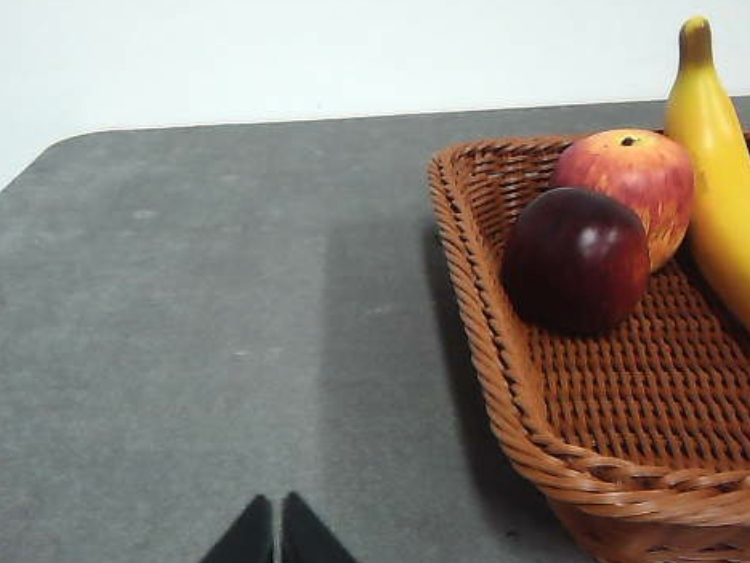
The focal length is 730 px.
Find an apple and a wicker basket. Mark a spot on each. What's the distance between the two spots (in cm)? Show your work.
Apple: at (638, 167), depth: about 35.1 cm
Wicker basket: at (641, 427), depth: about 28.9 cm
Difference across the image: about 12.1 cm
Depth difference = 35.1 - 28.9 = 6.2 cm
Total distance = sqrt(difference across the image^2 + depth difference^2) = sqrt(12.1^2 + 6.2^2) = 13.6 cm
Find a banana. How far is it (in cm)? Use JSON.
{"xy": [734, 218], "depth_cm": 34.9}
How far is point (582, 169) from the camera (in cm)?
36.4
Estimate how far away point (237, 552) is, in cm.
10.0
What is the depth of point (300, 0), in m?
0.647
